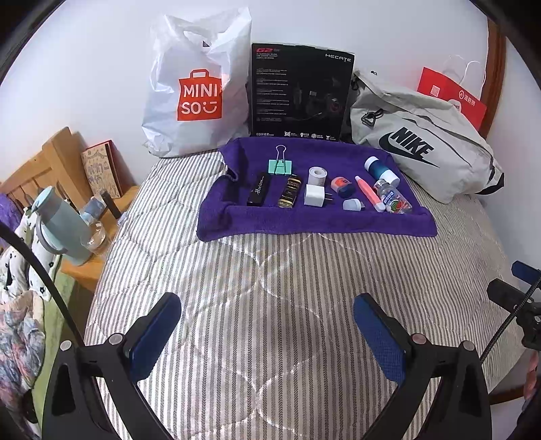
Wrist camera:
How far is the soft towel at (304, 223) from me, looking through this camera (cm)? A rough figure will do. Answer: roughly 28 cm
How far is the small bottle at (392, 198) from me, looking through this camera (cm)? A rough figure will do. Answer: roughly 30 cm
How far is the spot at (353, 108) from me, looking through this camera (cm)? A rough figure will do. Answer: roughly 39 cm
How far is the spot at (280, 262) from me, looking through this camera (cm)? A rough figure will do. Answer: roughly 26 cm
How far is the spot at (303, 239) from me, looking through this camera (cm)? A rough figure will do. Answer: roughly 29 cm
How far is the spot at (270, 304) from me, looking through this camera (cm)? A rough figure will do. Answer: roughly 23 cm
